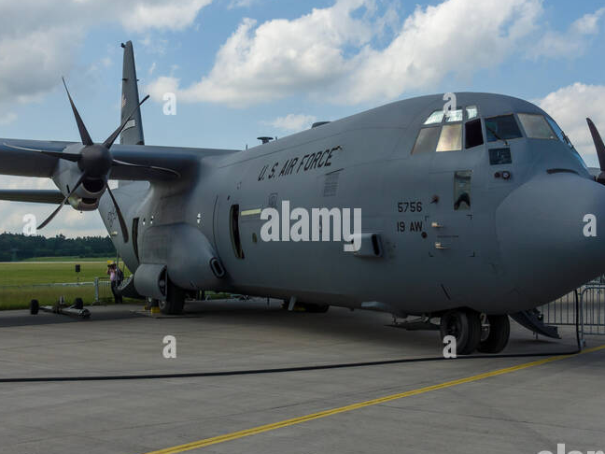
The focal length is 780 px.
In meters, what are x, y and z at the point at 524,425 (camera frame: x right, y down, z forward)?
(2.28, 2.04, 7.87)

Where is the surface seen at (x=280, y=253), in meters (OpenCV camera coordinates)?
(-0.49, 0.60, 17.33)

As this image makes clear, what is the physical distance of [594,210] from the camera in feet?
36.0

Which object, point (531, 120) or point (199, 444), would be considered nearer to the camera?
point (199, 444)

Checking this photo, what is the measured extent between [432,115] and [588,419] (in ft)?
22.6

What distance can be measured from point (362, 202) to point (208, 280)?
305 inches

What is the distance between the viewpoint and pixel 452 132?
13026mm

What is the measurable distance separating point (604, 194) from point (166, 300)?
49.2 ft

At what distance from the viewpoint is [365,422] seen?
26.7ft

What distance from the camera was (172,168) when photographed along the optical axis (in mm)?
22592

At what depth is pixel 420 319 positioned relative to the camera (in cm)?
1698

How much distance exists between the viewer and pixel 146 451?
6.95m

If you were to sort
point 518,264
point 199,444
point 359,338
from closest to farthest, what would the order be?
1. point 199,444
2. point 518,264
3. point 359,338

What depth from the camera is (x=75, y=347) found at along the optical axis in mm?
15479

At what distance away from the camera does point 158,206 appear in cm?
2407

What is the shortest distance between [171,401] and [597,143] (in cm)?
1279

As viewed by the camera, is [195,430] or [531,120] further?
[531,120]

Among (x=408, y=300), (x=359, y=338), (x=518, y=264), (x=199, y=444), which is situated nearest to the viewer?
(x=199, y=444)

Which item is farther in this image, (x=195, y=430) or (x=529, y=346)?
(x=529, y=346)

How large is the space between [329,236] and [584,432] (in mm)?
8336

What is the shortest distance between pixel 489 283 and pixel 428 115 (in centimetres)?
340

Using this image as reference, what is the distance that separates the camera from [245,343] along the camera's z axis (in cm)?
1608

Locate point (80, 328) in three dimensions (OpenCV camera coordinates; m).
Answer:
(-5.70, 2.61, 19.92)
